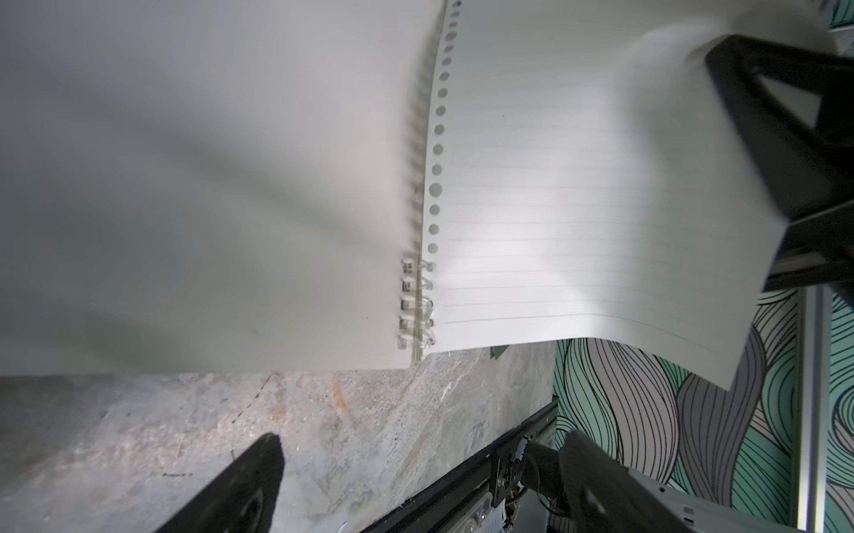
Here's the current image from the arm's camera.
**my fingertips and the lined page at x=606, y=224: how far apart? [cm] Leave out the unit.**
13.9

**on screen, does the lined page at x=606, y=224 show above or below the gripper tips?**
above

